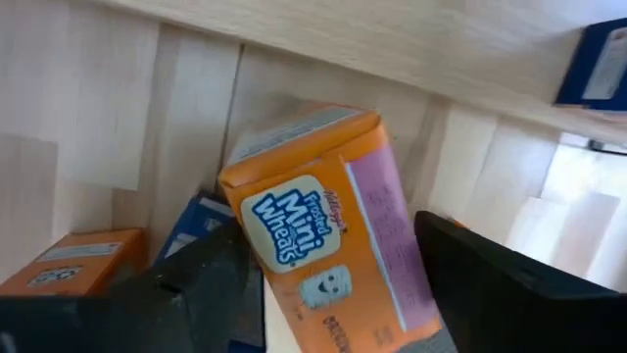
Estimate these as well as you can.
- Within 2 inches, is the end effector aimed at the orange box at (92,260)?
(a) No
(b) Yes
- a
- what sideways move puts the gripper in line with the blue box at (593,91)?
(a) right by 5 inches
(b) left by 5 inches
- a
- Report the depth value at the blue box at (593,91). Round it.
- 6 inches
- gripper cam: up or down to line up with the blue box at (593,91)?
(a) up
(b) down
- a
